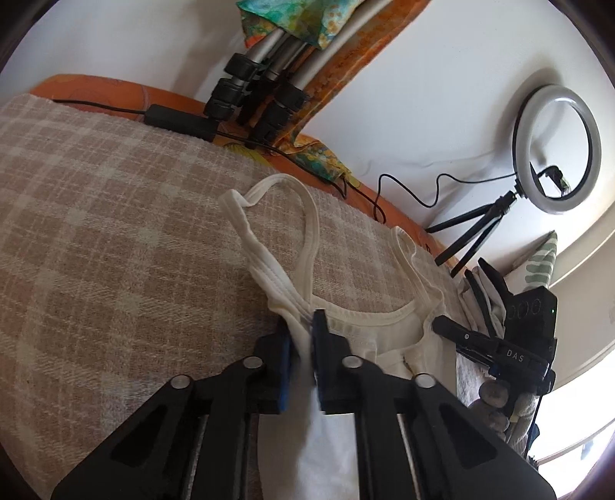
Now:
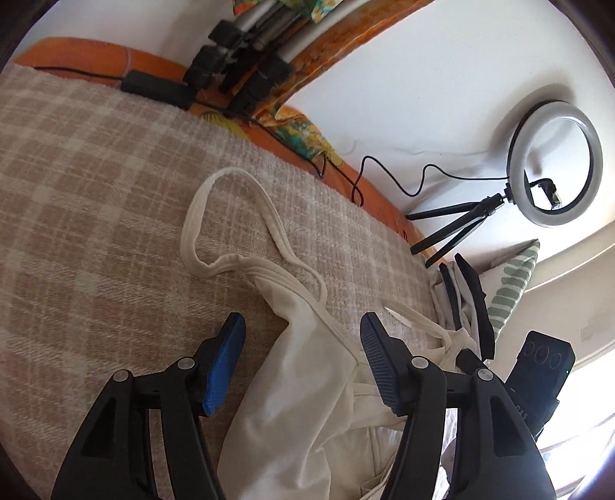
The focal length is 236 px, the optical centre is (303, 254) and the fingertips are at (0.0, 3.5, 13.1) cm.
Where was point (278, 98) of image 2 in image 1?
[296, 126]
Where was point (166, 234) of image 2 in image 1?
[208, 255]
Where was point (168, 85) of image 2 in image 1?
[190, 118]
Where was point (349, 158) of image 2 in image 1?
[366, 178]
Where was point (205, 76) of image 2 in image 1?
[224, 109]
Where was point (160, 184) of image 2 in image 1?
[196, 209]
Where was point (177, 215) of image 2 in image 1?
[216, 237]
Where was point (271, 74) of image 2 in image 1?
[287, 102]
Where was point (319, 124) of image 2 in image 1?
[333, 149]
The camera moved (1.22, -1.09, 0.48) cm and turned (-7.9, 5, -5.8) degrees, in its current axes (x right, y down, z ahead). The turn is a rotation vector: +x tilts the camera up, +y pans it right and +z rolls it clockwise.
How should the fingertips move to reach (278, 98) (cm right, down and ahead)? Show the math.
In image 1: (296, 126)
Lens distortion: too large to triangulate
Depth by eye ≈ 17.7 cm
Right of the camera ≈ -2.2 cm
Down from the camera ≈ -14.0 cm
From the fingertips = (right, down, depth) - fingertips = (-2.2, -14.0, 17.7) - (0.0, 3.5, 13.1) = (-2.2, -17.5, 4.6) cm
Would the fingertips close on that exact spot? no
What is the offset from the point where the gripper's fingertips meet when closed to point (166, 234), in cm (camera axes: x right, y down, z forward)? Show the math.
In image 1: (208, 255)
Lens distortion: too large to triangulate
Depth by eye ≈ 11.2 cm
Right of the camera ≈ -7.4 cm
Down from the camera ≈ -1.1 cm
From the fingertips = (right, down, depth) - fingertips = (-7.4, -1.1, 11.2) - (0.0, 3.5, 13.1) = (-7.4, -4.6, -1.9) cm
Would the fingertips close on that exact spot? no
